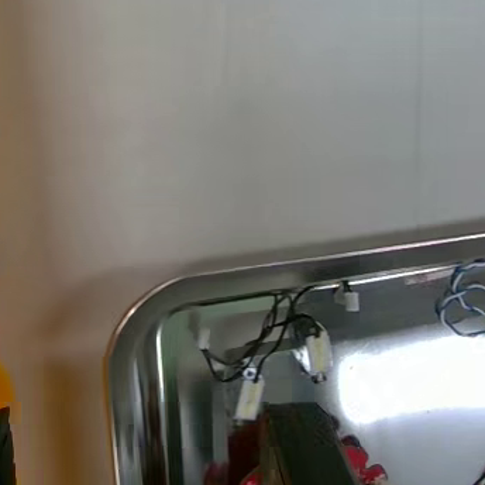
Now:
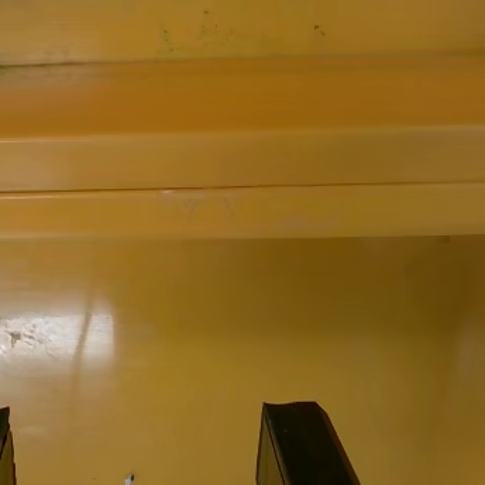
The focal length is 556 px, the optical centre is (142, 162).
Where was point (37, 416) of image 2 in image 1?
out of view
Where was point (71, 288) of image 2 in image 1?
out of view
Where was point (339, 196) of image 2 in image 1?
out of view
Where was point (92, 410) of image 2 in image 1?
out of view
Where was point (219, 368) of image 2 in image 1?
out of view
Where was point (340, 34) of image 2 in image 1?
out of view
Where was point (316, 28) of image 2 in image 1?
out of view
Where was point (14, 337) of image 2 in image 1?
out of view
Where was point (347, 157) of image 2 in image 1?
out of view
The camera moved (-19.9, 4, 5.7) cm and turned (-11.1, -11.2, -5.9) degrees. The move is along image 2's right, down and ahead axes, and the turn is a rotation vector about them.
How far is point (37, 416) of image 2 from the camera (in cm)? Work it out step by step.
In image 1: out of view, so can't triangulate
Estimated depth ≈ 25.7 cm
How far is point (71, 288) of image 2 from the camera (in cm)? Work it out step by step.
In image 1: out of view, so can't triangulate
Estimated depth ≈ 22.9 cm
